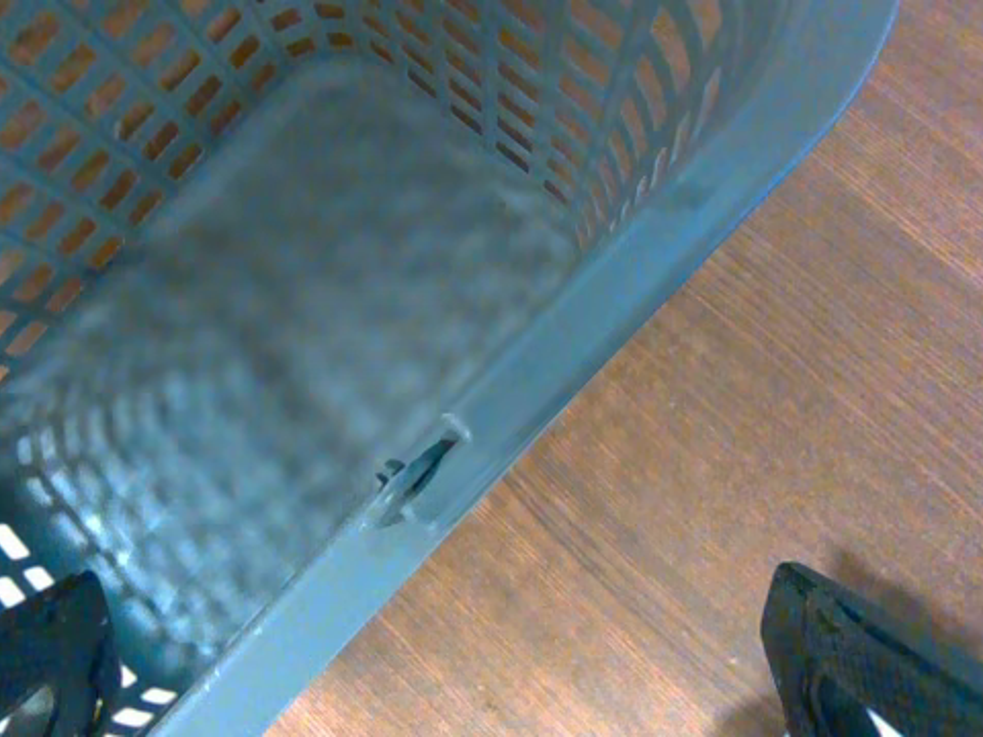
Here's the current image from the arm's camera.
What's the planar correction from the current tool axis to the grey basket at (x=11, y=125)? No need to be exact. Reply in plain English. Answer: The sideways and vertical offset from the gripper's axis to the grey basket at (x=11, y=125) is 20 cm left and 4 cm up.
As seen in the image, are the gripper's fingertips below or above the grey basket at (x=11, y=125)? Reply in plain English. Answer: The gripper's fingertips appear below the grey basket at (x=11, y=125) in the image.
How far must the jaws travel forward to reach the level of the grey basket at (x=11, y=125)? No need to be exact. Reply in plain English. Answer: The approach depth from the fingertips to the grey basket at (x=11, y=125) is about 25 cm.
